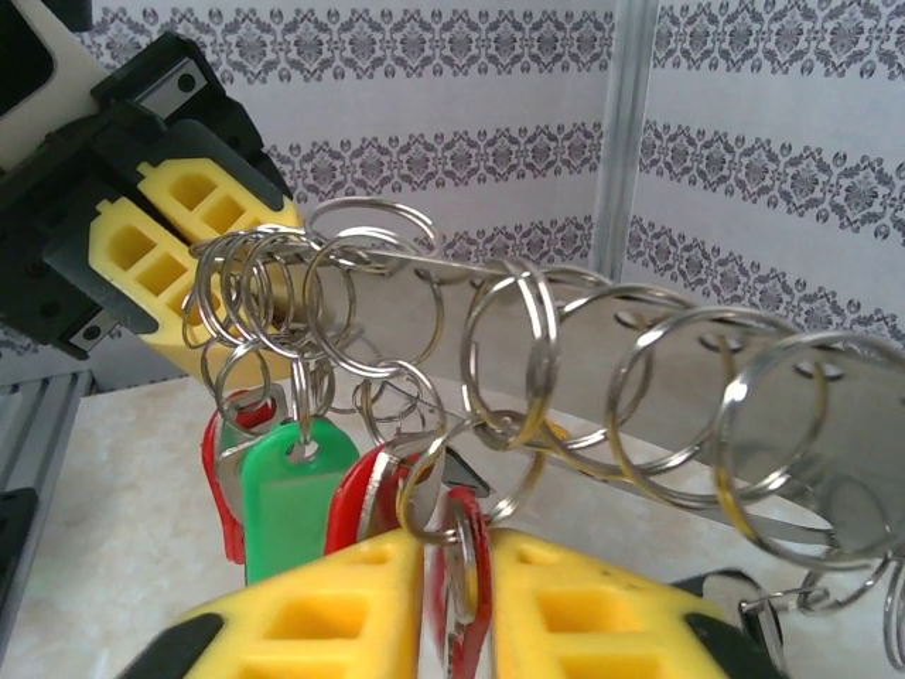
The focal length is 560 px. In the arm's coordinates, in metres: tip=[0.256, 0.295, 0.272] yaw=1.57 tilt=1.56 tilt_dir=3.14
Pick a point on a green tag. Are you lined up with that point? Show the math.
Green tag: at (287, 495)
Going straight down, the gripper lands at: (456, 555)
Gap right in the image ≈ -0.031 m
Gap up in the image ≈ 0.011 m
Image right, in the arm's axes = (cos(yaw), sin(yaw)) = (cos(1.57), sin(1.57)) = (0.001, 1.000)
Image up, in the arm's axes = (-sin(yaw), cos(yaw)) = (-1.000, 0.001)
Move = gap right * image right + gap up * image up = -0.031 * (0.001, 1.000) + 0.011 * (-1.000, 0.001) = (-0.011, -0.031) m
Goal = tip + move = (0.256, 0.295) + (-0.011, -0.031) = (0.245, 0.264) m
Length of the move = sqrt((-0.011)^2 + (-0.031)^2) = 0.033 m
Lined up (within 0.02 m)? 0.033 >= 0.02, so no
